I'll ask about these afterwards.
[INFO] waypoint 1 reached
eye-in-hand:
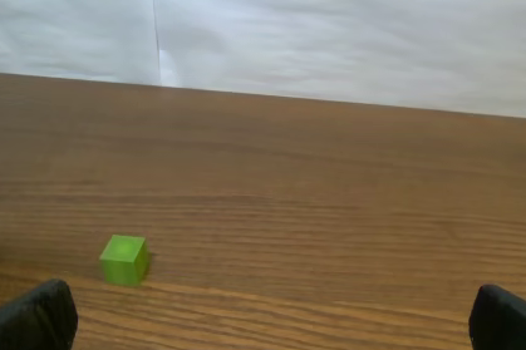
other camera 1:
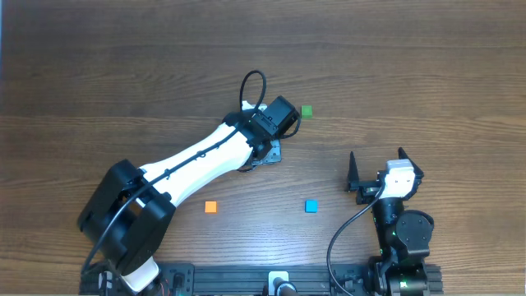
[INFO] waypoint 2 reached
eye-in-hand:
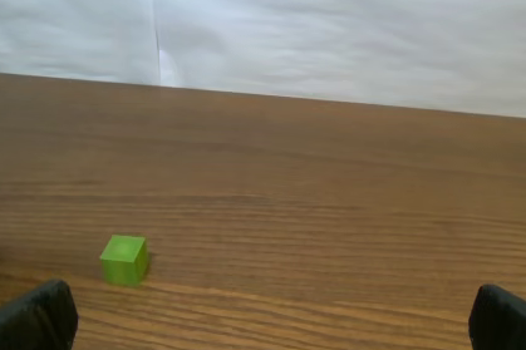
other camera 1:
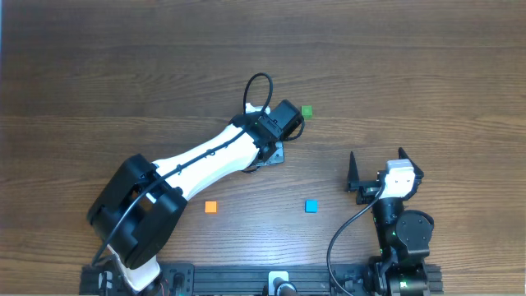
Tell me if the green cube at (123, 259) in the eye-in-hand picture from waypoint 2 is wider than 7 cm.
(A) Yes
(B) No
(B)
